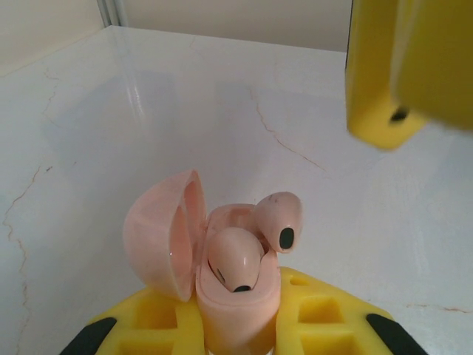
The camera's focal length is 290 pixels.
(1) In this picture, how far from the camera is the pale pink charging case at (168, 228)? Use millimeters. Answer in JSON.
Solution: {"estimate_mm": 65}
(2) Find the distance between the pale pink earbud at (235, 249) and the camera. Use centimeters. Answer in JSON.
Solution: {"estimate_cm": 7.1}
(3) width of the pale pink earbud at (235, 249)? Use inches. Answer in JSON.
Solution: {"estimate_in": 0.5}
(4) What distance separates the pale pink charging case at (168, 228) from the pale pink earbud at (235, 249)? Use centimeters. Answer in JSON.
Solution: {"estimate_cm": 1.7}
